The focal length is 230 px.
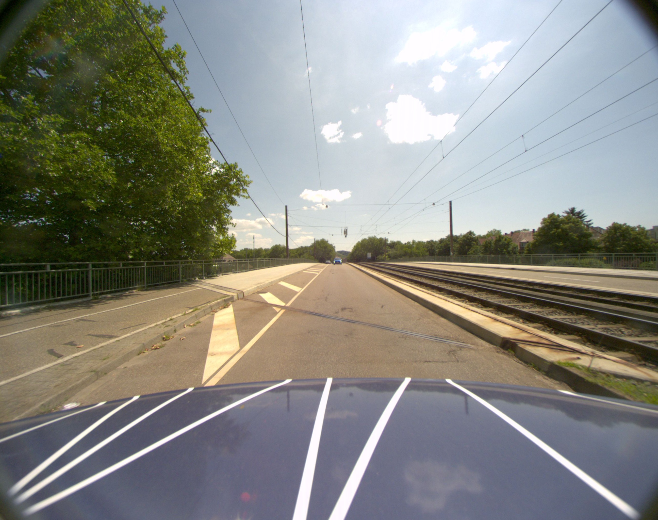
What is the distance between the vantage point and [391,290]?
399 inches

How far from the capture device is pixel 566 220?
198ft

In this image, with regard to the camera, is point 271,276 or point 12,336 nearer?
point 12,336

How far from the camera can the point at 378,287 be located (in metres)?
11.1

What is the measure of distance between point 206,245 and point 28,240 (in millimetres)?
5761

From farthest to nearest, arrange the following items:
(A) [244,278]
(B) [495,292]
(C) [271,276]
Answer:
(C) [271,276], (A) [244,278], (B) [495,292]

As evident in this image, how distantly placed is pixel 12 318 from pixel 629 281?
23312mm

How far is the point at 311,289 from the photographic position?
12.2 metres

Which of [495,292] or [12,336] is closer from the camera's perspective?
[12,336]

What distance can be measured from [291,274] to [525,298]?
1601 centimetres

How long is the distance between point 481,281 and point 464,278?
58.5 inches

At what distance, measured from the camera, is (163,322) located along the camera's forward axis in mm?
5658

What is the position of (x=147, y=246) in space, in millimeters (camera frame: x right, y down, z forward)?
(-8238, -741, 10435)

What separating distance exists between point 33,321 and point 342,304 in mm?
8053

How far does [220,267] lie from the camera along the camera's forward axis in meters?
16.9

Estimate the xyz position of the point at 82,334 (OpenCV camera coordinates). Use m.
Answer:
(-5.12, 1.49, 4.78)

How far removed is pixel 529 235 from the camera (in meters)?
74.1

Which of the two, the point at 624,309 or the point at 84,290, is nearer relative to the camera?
the point at 624,309

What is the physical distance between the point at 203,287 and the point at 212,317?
5466mm

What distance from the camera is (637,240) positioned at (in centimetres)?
5269

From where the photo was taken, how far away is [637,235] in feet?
172

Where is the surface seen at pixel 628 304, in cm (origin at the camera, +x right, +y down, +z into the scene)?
(821, 114, 635)

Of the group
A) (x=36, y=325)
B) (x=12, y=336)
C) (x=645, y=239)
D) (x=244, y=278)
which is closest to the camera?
(x=12, y=336)
